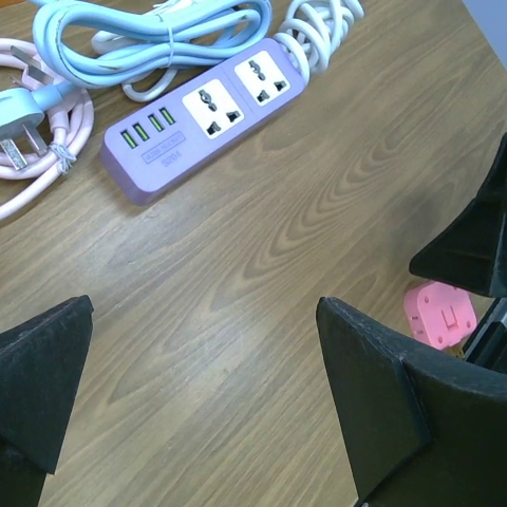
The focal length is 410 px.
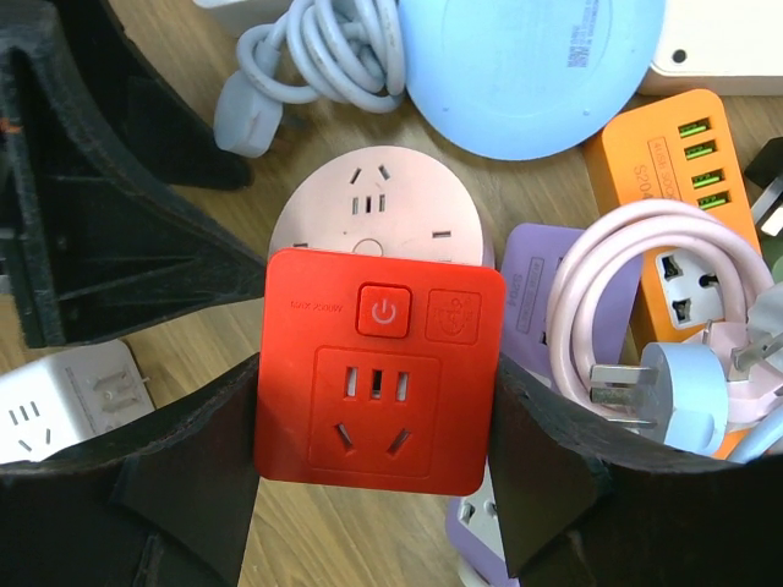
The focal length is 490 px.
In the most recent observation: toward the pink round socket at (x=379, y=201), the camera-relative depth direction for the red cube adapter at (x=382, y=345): farther
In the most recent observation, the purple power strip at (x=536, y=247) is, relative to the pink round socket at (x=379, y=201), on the right.
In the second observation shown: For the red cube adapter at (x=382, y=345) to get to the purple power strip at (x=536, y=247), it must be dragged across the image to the right.
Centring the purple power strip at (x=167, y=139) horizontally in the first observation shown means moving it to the right.
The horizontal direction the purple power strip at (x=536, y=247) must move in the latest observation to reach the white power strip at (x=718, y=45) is right.
